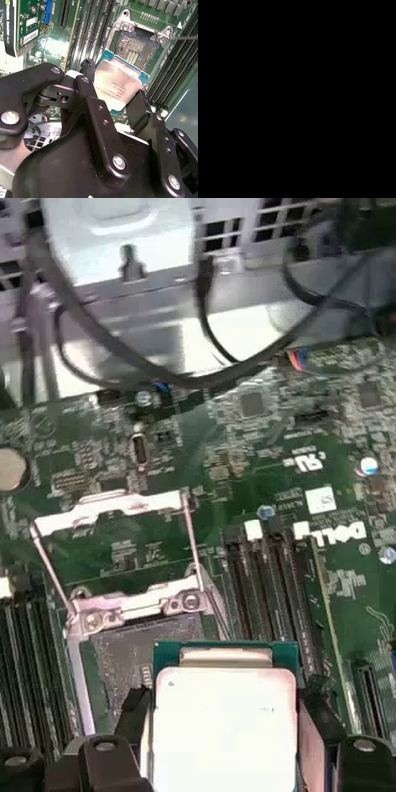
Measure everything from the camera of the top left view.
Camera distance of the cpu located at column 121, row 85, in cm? approx. 14.6 cm
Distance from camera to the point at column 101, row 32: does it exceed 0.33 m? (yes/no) no
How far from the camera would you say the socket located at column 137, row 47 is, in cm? approx. 21.1 cm
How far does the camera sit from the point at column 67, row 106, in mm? approx. 110 mm
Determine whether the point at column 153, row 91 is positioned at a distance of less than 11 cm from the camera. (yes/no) no
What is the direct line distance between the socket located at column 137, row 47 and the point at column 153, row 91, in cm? approx. 7.4 cm
